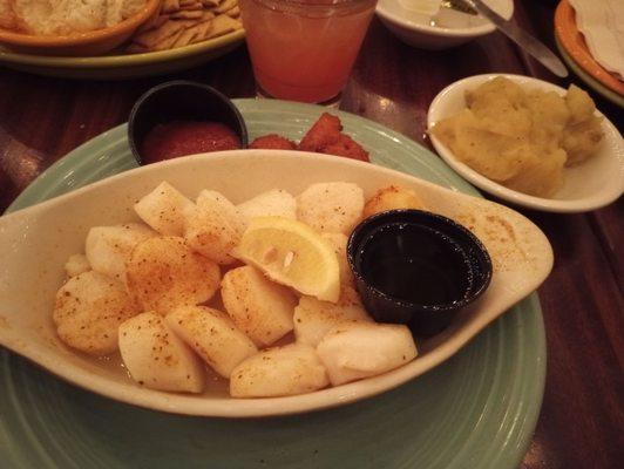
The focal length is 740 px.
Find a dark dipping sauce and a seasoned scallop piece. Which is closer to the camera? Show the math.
Dark dipping sauce: at (416, 269), depth ≈ 34.8 cm
Seasoned scallop piece: at (279, 373), depth ≈ 30.6 cm
Comparison: 30.6 < 34.8
Closer to the camera: seasoned scallop piece
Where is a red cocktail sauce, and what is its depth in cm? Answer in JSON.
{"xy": [187, 140], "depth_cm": 41.6}
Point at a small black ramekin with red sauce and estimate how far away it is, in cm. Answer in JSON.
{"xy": [183, 122], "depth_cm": 42.8}
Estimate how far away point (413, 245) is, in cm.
35.0
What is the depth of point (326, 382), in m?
0.316
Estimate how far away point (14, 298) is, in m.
0.318
